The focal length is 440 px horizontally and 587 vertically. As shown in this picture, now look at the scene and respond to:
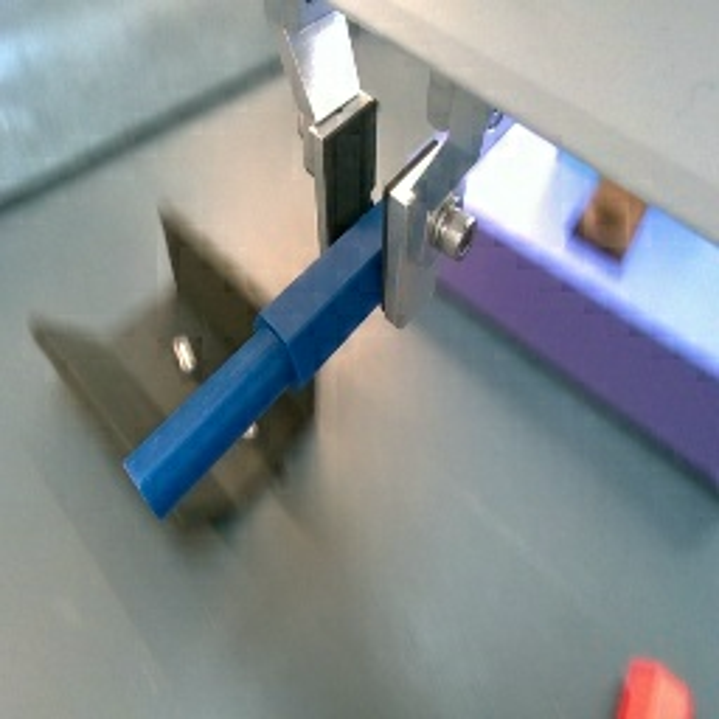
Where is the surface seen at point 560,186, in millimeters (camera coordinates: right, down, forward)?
(137, -85, 287)

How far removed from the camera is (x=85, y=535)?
0.204m

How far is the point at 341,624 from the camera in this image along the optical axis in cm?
19.2

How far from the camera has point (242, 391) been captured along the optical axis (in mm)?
125

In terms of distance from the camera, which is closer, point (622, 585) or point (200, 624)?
point (200, 624)

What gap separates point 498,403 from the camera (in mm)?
261

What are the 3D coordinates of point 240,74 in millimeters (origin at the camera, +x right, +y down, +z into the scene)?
(-112, -214, 436)

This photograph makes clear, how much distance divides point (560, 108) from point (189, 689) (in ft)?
0.641

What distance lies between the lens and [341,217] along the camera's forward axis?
0.152 meters

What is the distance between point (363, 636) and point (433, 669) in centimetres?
3.1

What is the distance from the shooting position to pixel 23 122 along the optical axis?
32.7 cm

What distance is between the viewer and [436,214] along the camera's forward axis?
0.124 meters

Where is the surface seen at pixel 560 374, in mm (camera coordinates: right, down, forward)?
(130, 8, 272)

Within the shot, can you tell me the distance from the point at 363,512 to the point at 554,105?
0.589 ft

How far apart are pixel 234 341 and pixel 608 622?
218 mm

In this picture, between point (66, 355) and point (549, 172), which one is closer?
point (66, 355)

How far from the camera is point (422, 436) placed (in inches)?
9.64

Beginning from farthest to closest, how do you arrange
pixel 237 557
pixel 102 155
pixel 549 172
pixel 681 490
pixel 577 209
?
pixel 102 155
pixel 549 172
pixel 577 209
pixel 681 490
pixel 237 557

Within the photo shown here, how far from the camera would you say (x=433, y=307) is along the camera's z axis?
0.299 meters

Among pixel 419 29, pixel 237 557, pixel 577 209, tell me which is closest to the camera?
pixel 419 29

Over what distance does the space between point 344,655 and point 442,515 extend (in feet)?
0.231

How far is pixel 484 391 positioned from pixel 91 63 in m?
0.367

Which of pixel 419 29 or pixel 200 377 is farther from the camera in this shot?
pixel 200 377
